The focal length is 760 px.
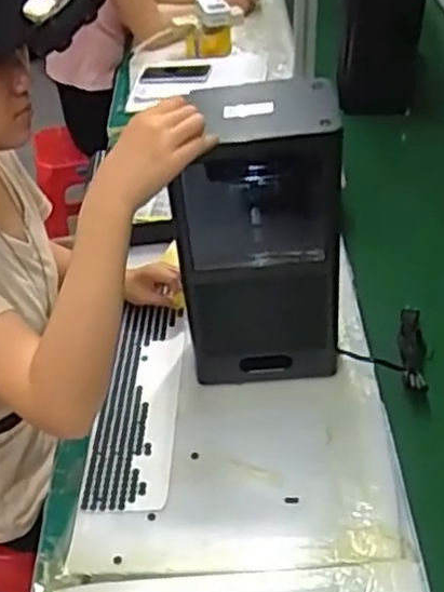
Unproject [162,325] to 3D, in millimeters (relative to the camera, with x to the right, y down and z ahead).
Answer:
(-91, 47, 1163)

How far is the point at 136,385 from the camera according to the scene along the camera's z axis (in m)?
1.084

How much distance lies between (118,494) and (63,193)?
1751mm

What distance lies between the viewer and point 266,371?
1.036 meters

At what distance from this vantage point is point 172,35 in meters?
2.022

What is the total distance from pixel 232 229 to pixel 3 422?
1.387 ft

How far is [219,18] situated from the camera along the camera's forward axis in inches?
77.92

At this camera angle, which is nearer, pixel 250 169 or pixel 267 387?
pixel 250 169

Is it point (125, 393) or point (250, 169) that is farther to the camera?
point (125, 393)

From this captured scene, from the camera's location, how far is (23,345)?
0.808m

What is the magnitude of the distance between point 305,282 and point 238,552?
1.067 ft

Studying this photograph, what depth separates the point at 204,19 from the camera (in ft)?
6.475

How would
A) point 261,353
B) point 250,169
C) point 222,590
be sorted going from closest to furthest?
point 222,590 < point 250,169 < point 261,353

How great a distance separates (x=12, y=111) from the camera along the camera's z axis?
2.901ft

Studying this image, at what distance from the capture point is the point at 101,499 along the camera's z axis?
3.022 ft

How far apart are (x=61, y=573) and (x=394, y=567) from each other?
375mm

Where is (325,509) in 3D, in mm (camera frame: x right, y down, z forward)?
(122, 251, 875)

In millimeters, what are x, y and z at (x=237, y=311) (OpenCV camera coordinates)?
(18, 22, 965)

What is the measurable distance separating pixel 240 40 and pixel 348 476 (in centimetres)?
155.1

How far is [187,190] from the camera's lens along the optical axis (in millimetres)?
945

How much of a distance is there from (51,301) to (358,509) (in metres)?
0.518

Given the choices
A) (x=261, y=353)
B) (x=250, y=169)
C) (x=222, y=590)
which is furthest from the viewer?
(x=261, y=353)

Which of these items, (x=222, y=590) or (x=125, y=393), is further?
(x=125, y=393)
